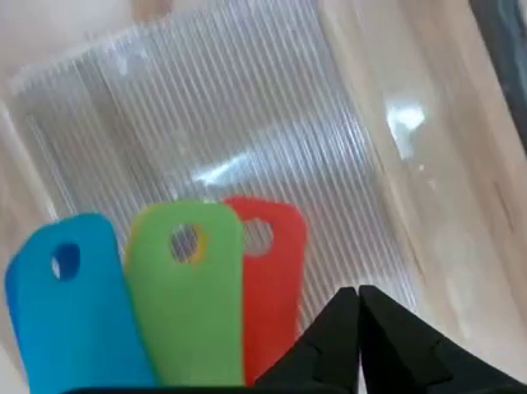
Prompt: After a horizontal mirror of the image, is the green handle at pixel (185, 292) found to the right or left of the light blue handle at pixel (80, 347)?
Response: left

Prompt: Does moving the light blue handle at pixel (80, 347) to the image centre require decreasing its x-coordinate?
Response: no

